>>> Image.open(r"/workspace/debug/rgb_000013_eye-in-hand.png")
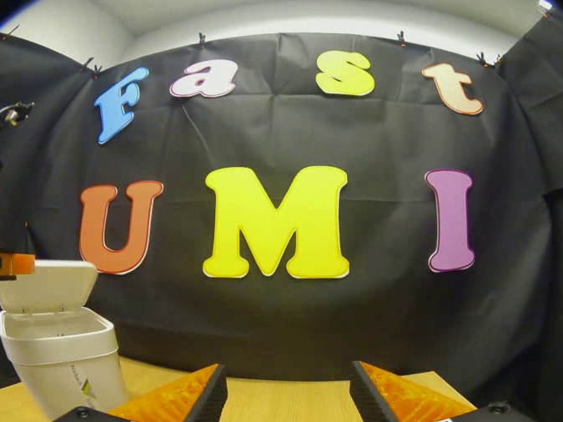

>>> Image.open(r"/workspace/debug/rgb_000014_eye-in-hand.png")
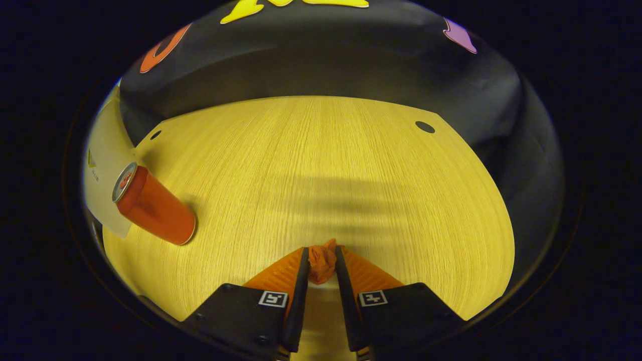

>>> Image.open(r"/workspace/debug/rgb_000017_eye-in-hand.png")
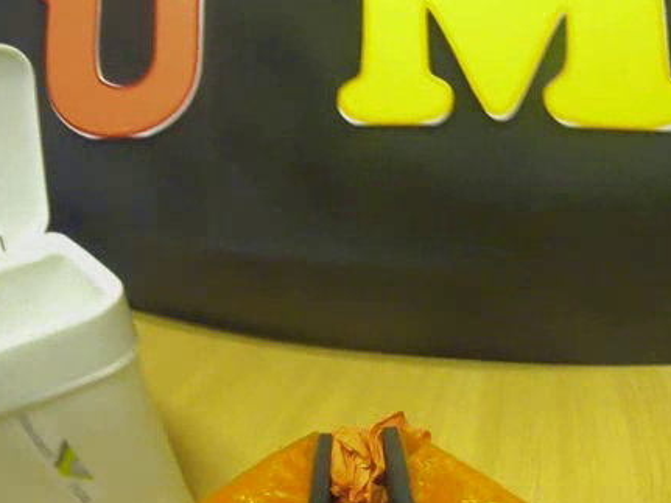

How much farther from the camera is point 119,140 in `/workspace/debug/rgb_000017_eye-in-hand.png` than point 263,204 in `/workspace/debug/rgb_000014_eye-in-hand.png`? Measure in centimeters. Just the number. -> 45.5
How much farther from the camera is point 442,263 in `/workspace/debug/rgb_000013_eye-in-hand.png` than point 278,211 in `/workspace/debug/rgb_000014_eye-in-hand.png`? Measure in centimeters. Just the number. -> 44.4
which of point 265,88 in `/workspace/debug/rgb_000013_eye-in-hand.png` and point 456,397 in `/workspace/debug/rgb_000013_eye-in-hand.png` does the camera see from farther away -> point 265,88 in `/workspace/debug/rgb_000013_eye-in-hand.png`
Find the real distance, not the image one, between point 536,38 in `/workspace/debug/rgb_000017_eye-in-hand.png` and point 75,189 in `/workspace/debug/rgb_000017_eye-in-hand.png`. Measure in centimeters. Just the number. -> 70.3
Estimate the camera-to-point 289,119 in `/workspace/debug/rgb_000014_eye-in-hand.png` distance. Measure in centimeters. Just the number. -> 34.7
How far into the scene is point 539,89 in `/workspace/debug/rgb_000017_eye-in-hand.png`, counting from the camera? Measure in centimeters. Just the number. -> 47.3
